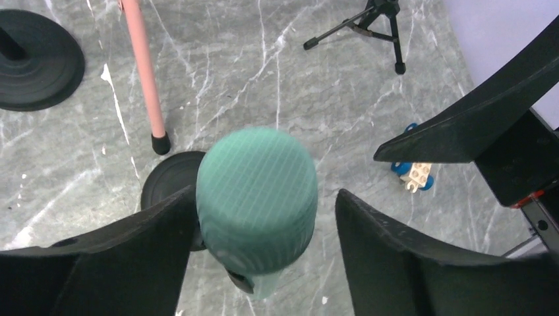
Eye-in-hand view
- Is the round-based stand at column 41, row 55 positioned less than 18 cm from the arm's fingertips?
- Nope.
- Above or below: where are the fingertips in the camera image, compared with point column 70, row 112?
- Below.
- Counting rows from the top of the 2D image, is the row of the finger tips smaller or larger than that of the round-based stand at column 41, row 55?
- Larger.
